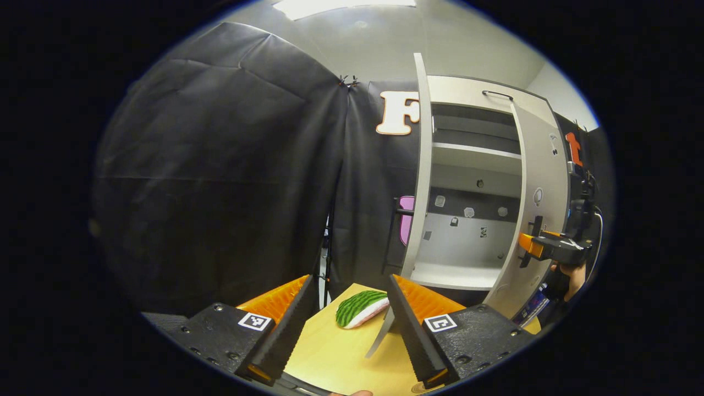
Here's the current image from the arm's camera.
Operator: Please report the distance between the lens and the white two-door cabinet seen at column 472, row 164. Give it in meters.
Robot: I'd say 0.520 m.
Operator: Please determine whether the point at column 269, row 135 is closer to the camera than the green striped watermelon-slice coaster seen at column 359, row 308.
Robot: Yes.
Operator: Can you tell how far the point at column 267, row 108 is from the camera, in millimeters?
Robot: 410 mm or so.
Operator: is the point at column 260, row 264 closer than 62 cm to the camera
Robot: Yes.
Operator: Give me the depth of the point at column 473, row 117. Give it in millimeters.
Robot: I'd say 415 mm.
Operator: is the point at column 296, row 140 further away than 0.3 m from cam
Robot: Yes.
